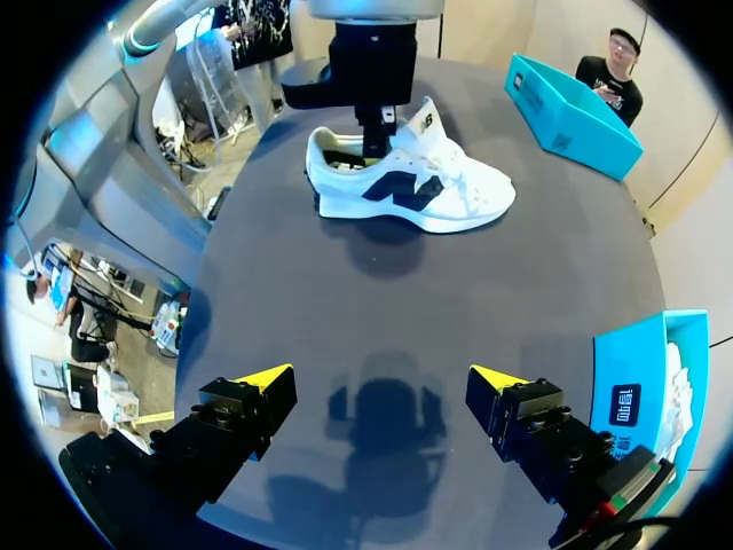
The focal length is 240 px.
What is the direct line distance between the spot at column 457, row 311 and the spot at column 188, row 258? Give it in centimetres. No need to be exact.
Close to 76 cm.
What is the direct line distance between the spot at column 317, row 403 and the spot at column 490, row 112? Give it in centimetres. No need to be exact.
Close to 68 cm.
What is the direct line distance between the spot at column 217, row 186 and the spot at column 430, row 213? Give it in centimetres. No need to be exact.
Close to 191 cm.
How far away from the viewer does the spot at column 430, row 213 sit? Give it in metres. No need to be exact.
It's about 0.30 m away.
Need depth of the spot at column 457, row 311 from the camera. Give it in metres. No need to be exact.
0.28 m.
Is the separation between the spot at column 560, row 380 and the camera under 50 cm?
yes
